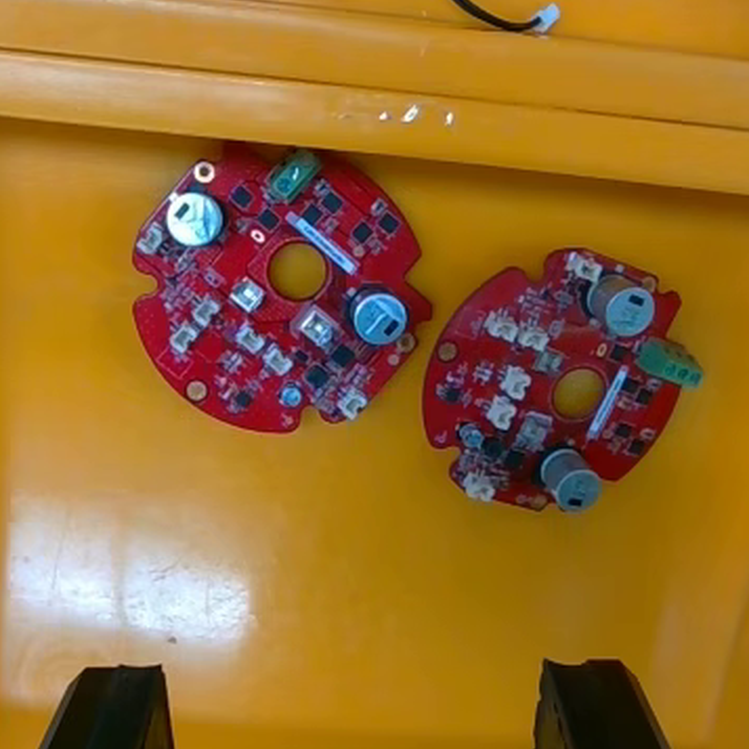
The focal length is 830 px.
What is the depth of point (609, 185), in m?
0.265
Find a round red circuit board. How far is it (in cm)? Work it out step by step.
Pixel: (217, 324)
Endpoints: (186, 399), (367, 178)
Size in the image = sqrt((367 - 186)^2 + (399 - 178)^2) = 286 px
Real size: about 9.1 cm
Depth = focal length * real size / size in the image = 830 * 9.1 / 286 = 26.4 cm
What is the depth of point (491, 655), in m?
0.313
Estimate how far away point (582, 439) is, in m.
0.283
